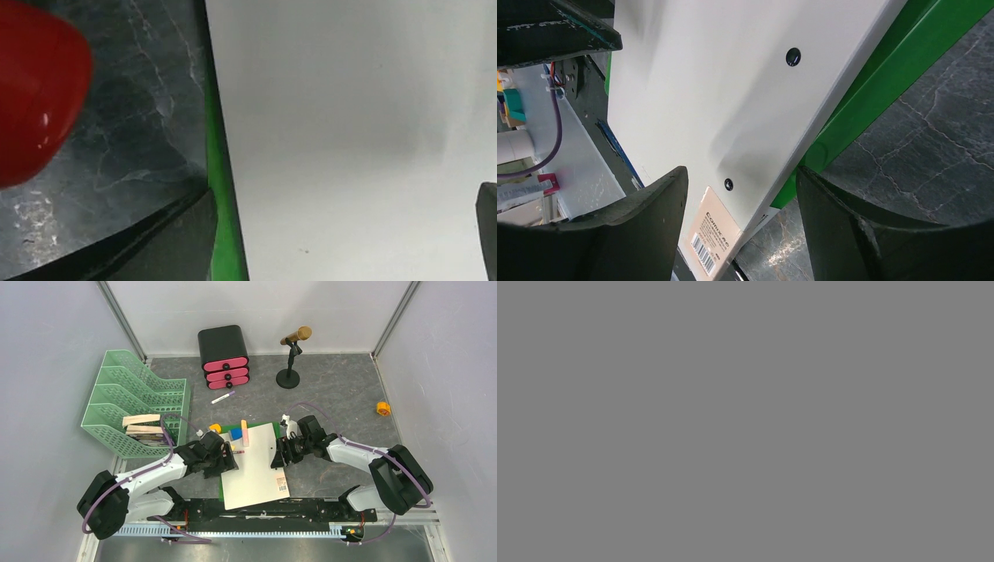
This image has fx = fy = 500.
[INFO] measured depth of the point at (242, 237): 16.0 cm.
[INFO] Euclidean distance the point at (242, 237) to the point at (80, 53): 8.0 cm.
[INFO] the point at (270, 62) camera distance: 12.7 cm.
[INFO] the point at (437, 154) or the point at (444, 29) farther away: The point at (437, 154).
